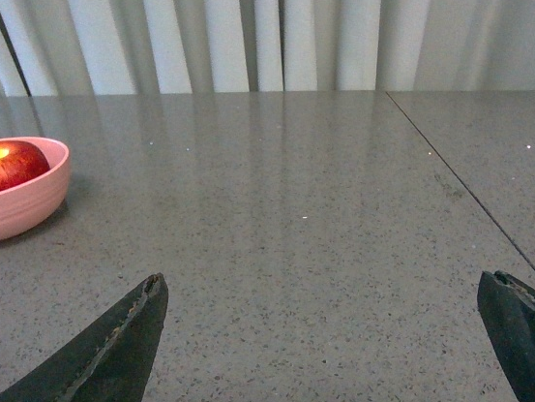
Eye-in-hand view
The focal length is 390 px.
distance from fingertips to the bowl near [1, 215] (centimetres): 29.4
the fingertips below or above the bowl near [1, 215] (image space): below
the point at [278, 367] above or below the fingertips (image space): below
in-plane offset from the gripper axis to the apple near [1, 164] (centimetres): 25.1 to the left, then 7.3 down
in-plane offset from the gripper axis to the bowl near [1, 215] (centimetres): 22.3 to the left, then 9.0 down
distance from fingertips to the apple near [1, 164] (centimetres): 34.4
